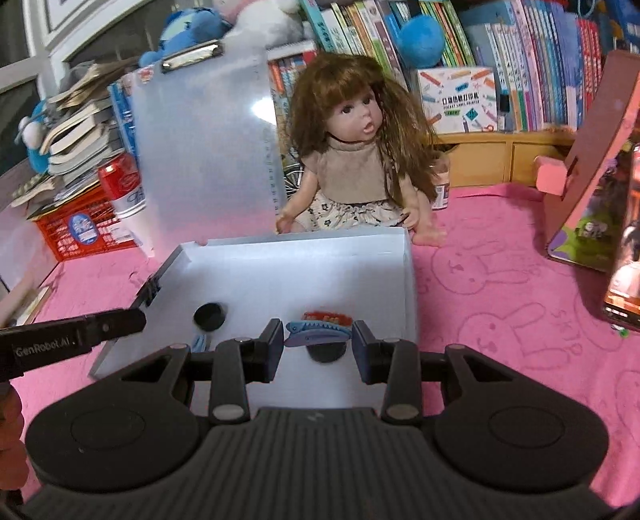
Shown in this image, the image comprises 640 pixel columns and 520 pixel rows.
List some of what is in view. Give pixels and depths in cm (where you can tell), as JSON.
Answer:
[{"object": "blue hair clip", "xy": [318, 334]}, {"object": "black disc", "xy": [209, 315], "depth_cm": 29.3}]

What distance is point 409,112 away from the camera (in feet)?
1.017

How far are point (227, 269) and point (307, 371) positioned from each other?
0.184m

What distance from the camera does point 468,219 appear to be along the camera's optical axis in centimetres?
35.5

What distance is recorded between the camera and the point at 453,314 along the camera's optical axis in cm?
24.9

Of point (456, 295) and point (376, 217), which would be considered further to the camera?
point (376, 217)

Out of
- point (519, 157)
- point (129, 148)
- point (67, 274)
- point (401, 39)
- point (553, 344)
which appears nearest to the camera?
point (553, 344)

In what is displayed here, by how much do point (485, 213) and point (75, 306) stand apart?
25.95 inches

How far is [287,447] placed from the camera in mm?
46

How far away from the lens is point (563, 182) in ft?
0.789

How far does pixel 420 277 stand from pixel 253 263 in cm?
19.6

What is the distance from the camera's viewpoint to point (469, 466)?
1.47 inches

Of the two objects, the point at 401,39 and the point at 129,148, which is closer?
the point at 401,39

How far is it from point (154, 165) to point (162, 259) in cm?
14.6

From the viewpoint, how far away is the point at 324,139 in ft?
1.085

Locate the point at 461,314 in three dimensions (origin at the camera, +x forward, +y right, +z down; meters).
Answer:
(0.247, 0.132, 0.054)

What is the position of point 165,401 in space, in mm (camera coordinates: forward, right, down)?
(55, -34, 33)

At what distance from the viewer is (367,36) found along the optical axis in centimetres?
35.3
